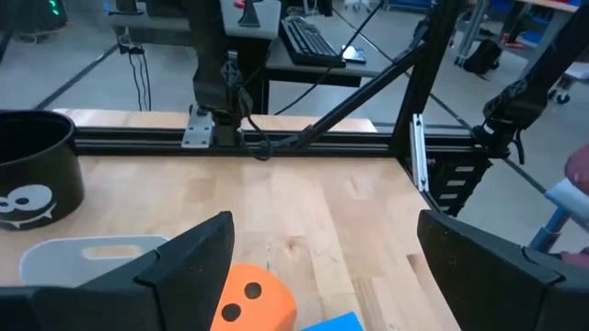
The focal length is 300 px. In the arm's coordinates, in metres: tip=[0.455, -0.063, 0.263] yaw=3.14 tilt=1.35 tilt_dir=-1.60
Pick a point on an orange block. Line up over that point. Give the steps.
Orange block: at (256, 308)
Where the gripper would land: below the picture
Gap right in the picture ≈ -0.029 m
Gap up in the picture ≈ 0.076 m
Picture right, in the arm's axes = (cos(yaw), sin(yaw)) = (cos(3.14), sin(3.14)) = (-1.000, 0.002)
Picture up, in the arm's axes = (-sin(yaw), cos(yaw)) = (-0.002, -1.000)
Move = gap right * picture right + gap up * picture up = -0.029 * (-1.000, 0.002) + 0.076 * (-0.002, -1.000) = (0.029, -0.076) m
New position = tip + move = (0.455, -0.063) + (0.029, -0.076) = (0.484, -0.139) m
Distance to move = sqrt(0.029^2 + (-0.076)^2) = 0.081 m
Lined up already (within 0.02 m)? 0.081 >= 0.02, so no
